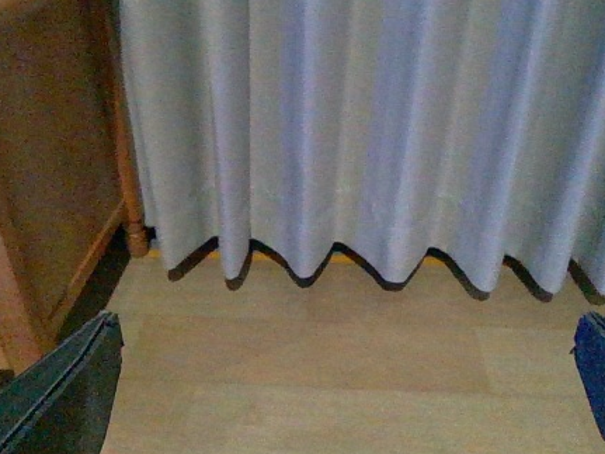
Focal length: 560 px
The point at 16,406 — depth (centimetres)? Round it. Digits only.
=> 8
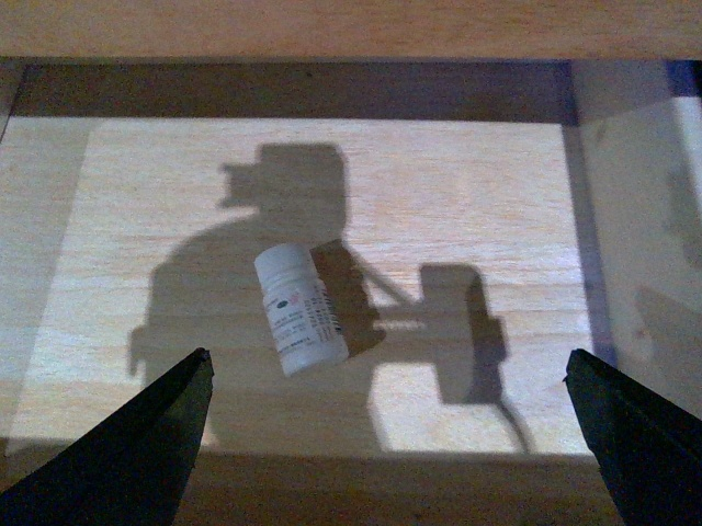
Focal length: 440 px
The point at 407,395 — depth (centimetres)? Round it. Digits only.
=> 20
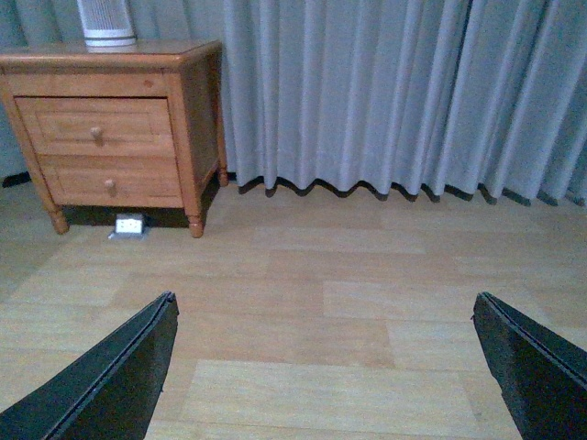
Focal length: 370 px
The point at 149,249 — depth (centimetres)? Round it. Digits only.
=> 104
